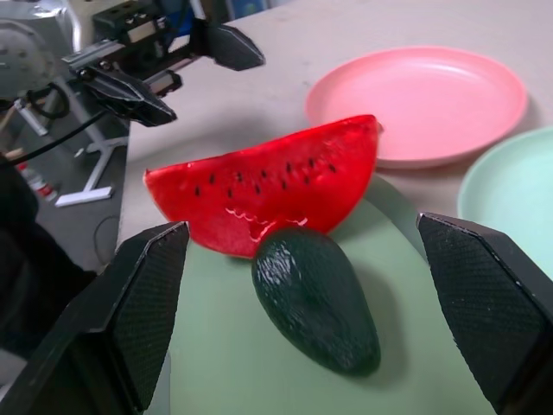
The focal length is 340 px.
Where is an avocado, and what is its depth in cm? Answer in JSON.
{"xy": [308, 287], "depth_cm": 17.9}
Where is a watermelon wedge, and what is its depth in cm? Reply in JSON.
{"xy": [306, 177], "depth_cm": 22.9}
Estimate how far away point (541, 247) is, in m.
0.209
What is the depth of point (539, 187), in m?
0.237
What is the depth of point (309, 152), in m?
0.225
